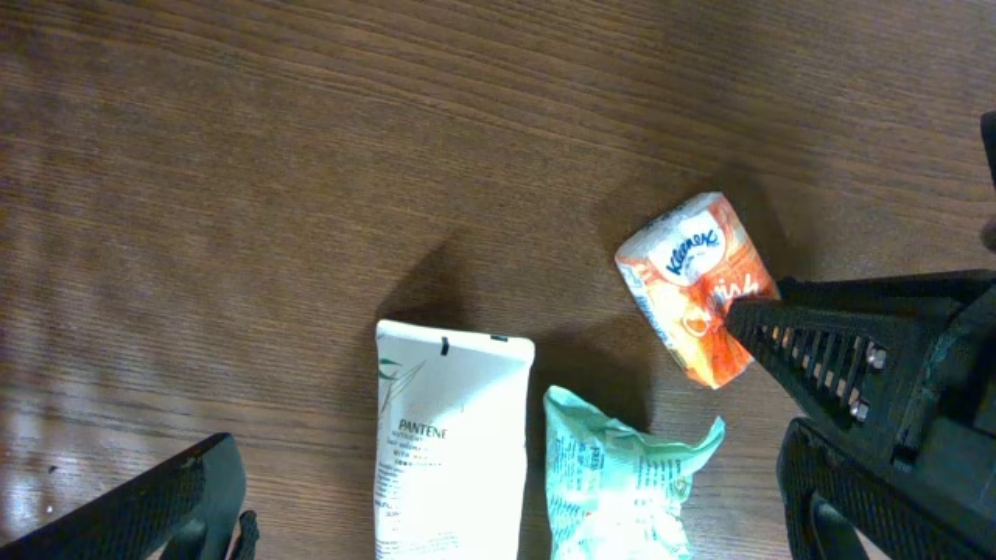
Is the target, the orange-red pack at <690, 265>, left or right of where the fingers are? Right.
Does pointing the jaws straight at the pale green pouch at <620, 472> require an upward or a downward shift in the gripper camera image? Down.
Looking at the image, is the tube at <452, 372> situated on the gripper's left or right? Left.
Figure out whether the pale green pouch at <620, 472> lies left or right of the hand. Right.
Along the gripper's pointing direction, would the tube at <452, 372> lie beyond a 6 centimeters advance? Yes.
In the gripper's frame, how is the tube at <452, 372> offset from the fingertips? 1.8 centimeters to the left, 5.1 centimeters down, 9.7 centimeters forward.
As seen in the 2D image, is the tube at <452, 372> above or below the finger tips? Above.
